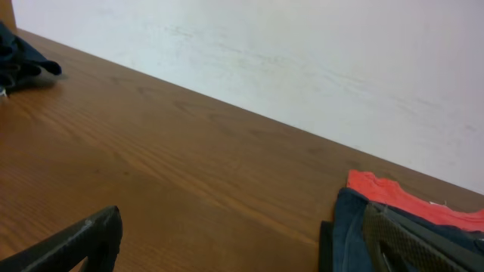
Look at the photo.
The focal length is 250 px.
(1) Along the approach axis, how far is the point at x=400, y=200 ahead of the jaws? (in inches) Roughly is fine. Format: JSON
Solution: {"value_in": 11}
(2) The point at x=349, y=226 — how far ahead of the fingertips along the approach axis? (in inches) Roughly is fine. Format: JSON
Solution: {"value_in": 7}
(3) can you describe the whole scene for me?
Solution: a brown wooden surface stretches across the view with a plain pale wall behind it. there's some dark fabric at the far left edge, and dark blue and red fabric on the right. two black gripper fingers poke in from the bottom corners.
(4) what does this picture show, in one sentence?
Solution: it shows a mostly bare brown wooden surface against a pale wall, with some fabric at the left and right edges and black gripper fingers in the lower corners.
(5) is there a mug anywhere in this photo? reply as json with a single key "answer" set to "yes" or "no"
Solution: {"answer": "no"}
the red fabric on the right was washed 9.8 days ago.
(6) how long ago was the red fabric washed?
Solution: 9.8 days ago
